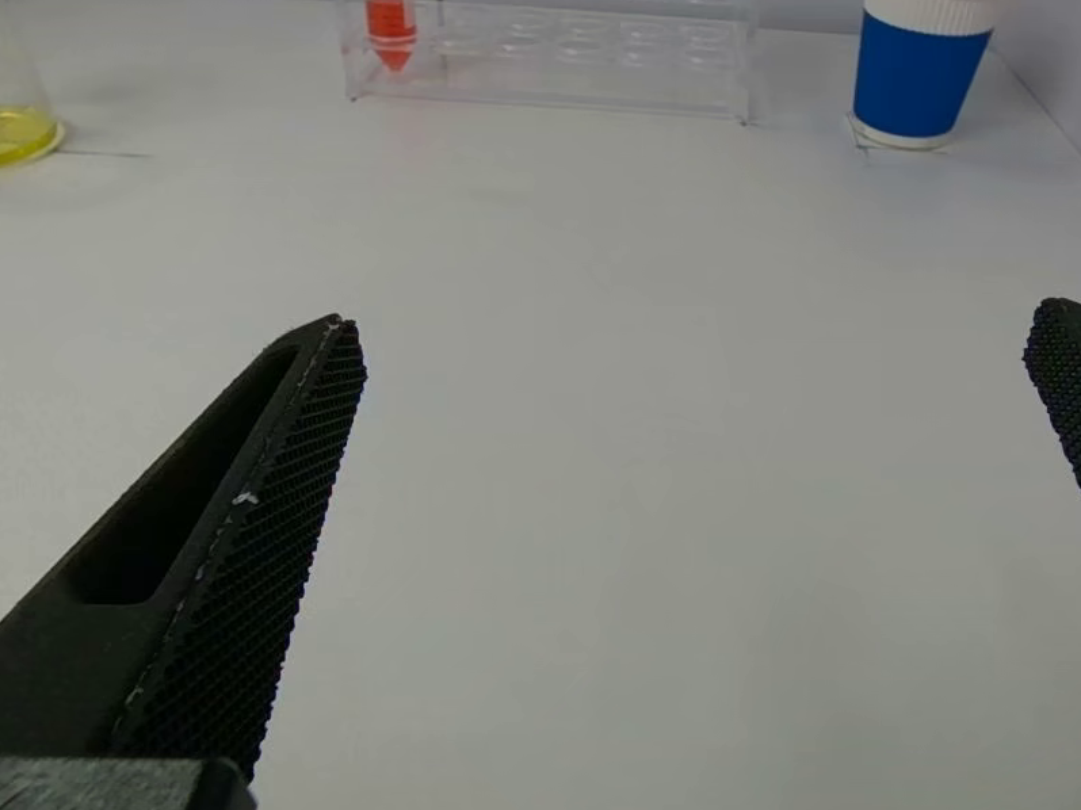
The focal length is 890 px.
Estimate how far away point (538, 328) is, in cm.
35.4
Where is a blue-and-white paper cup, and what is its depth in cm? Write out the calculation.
Position in the image: (929, 19)
Endpoints: (860, 44), (982, 56)
Apparent size = sqrt((982 - 860)^2 + (56 - 44)^2) = 123 px
Real size ≈ 6.4 cm
Depth = focal length * real size / apparent size = 890 * 6.4 / 123 = 46.3 cm
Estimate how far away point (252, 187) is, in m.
0.429
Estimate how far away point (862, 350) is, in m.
0.354
